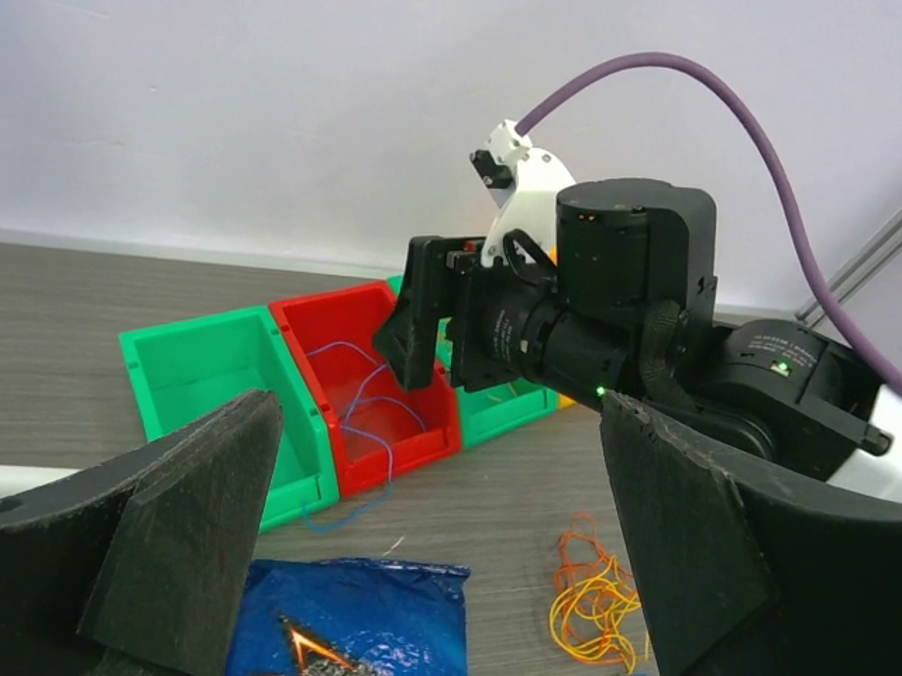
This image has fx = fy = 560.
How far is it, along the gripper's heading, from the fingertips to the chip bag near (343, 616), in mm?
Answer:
Roughly 17 millimeters
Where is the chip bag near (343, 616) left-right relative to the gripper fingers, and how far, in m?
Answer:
Left: 0.073 meters
